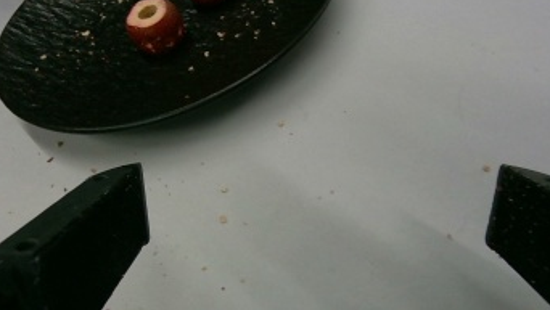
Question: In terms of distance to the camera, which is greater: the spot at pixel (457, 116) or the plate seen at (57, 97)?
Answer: The plate seen at (57, 97).

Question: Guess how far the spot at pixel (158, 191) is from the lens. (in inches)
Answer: Approximately 6 in.

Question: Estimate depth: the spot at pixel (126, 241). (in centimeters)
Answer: Approximately 8 cm.

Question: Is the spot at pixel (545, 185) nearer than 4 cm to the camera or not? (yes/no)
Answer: No.

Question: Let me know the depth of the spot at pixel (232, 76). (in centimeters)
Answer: Approximately 15 cm.

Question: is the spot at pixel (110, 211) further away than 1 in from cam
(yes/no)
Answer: Yes.

